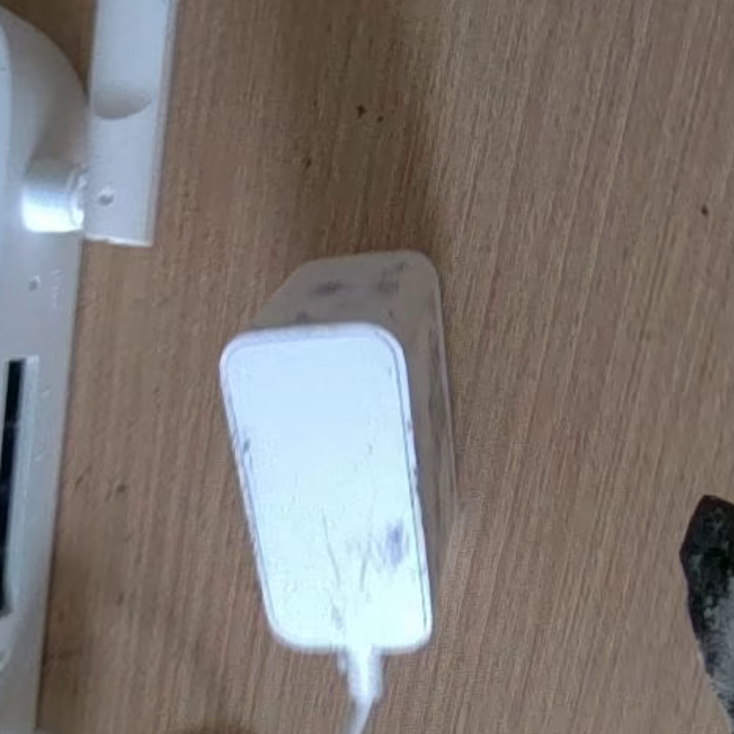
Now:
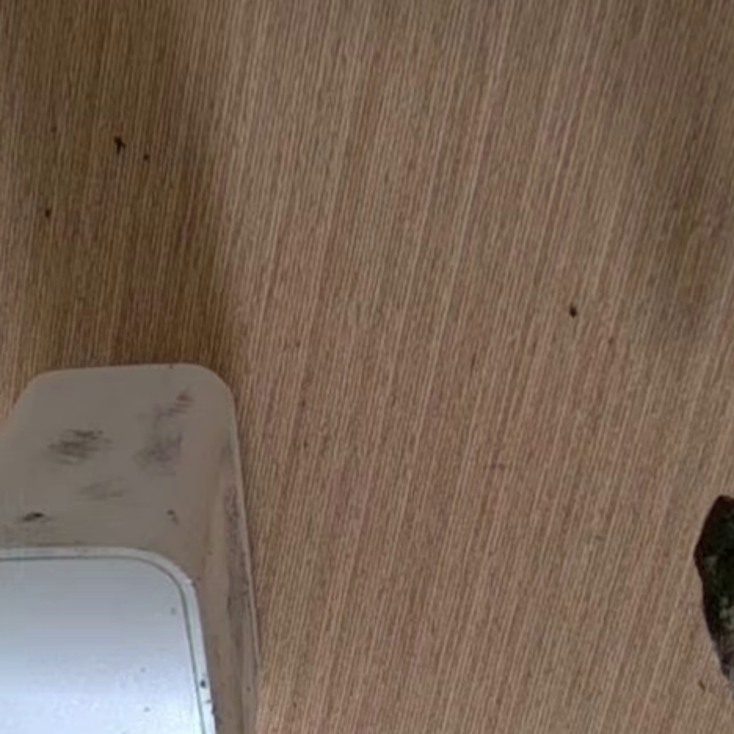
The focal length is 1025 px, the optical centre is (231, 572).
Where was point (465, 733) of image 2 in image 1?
[621, 554]
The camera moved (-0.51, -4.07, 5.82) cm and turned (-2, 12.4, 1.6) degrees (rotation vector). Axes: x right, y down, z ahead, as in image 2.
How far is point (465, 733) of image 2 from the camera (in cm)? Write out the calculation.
In image 1: (621, 554)
Lens distortion: small
Without the rotation = (621, 554) rotated by (2, -12.4, -1.6) degrees = (382, 513)
Disparity in y = 513 - 733 = -220 px
Pixels from centre = 513 - 572 = -59 px
Depth = (focal length * move down - pixels from centre * move ahead) / disparity = (1025 * (-4.07) - (-59) * 5.82) / (-220) = (-4171.75 - (-343.38)) / (-220) = -3828.37 / (-220) = 17.4 cm
